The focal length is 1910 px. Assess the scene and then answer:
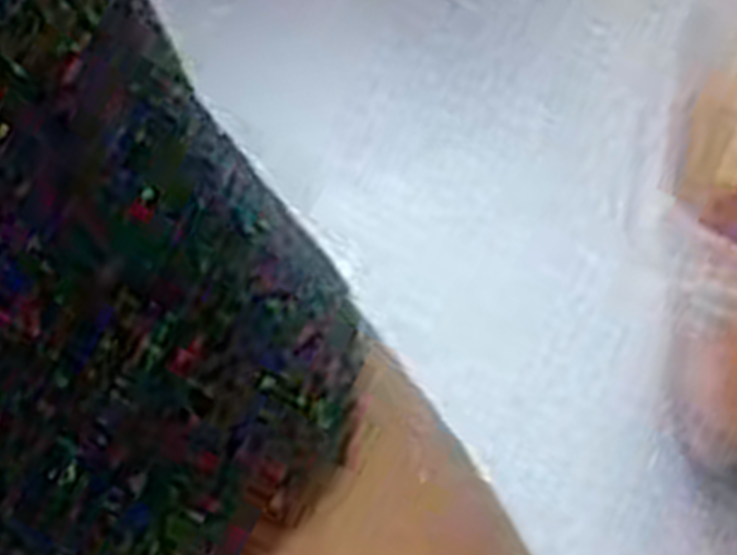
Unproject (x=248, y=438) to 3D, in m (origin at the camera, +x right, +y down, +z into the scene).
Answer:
(-0.020, 0.027, 0.322)

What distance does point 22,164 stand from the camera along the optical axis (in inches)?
11.96

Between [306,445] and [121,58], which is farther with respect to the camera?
[306,445]

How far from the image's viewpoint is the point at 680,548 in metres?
0.657

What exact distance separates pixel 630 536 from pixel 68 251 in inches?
15.09

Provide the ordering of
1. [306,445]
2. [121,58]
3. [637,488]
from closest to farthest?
[121,58] → [306,445] → [637,488]

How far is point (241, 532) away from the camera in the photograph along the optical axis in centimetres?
33.1

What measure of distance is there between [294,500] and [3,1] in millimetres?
99

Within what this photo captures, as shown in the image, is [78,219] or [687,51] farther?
[687,51]

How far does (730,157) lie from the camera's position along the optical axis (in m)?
0.699

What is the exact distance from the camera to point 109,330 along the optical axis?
0.317m

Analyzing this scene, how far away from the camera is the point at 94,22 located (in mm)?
286

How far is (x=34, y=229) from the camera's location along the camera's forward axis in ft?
1.016

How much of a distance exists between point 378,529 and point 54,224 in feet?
0.307

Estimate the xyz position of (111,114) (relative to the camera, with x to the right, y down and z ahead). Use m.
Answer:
(-0.040, -0.025, 0.295)

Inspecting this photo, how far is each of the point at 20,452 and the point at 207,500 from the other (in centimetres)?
3.5

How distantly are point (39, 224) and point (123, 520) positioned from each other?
60mm

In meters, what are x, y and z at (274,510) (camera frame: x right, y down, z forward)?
(-0.016, 0.040, 0.328)

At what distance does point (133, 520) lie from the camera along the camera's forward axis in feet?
1.109

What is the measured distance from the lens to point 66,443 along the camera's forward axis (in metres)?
0.333

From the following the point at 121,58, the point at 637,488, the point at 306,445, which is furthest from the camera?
the point at 637,488

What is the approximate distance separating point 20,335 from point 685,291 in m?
0.319
